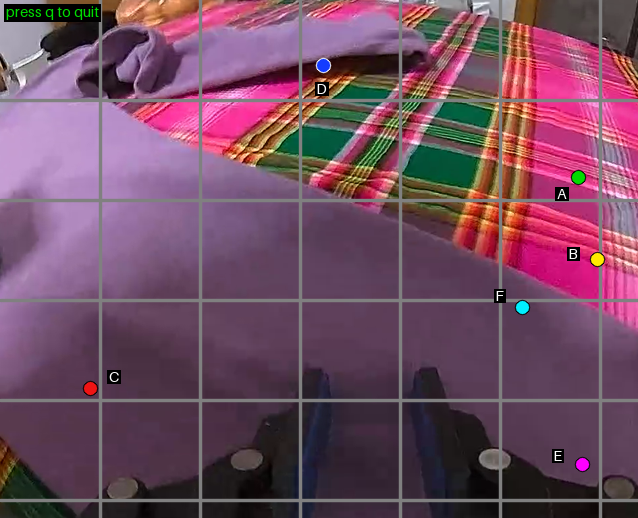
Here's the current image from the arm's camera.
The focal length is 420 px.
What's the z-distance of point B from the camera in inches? 5.8
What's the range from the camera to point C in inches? 4.9
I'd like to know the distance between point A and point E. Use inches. 6.3
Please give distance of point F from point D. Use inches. 10.8
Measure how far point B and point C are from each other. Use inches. 8.1
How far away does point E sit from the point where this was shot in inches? 3.6
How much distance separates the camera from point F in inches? 5.1
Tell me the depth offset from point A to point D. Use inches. 5.2
